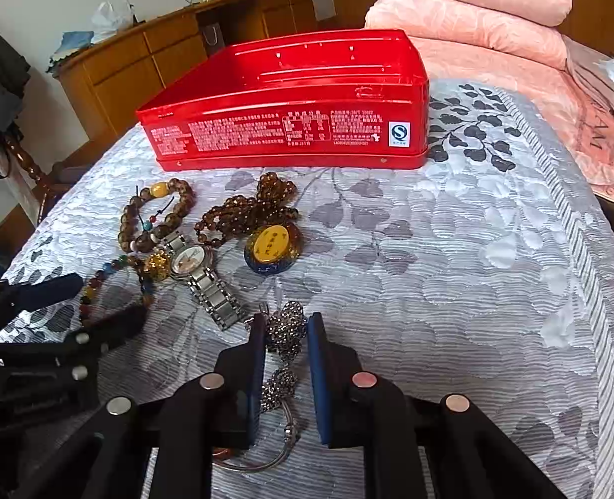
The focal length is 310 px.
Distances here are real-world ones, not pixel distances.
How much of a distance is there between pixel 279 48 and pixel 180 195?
271 millimetres

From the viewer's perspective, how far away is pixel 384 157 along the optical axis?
21.4cm

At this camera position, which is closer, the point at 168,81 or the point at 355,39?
the point at 355,39

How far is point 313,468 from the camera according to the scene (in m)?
0.10

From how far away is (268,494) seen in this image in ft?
0.32

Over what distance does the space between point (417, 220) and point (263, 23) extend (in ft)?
7.70

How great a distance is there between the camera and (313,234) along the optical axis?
0.624 ft

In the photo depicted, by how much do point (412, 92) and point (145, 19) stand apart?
7.297 feet

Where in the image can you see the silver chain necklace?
(284, 328)

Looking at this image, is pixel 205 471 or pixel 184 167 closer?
pixel 205 471

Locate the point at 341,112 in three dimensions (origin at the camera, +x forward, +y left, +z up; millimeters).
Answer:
(194, -24, 93)

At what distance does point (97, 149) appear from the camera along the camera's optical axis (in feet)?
5.02

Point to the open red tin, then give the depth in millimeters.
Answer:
(287, 103), 196 millimeters

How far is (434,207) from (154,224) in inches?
8.17

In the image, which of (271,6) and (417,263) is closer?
(417,263)

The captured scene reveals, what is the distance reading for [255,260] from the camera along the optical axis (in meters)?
0.18

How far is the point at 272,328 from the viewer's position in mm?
141

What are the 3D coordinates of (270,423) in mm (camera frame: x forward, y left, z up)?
(119, 15, -76)

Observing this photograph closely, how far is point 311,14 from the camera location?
7.233 feet
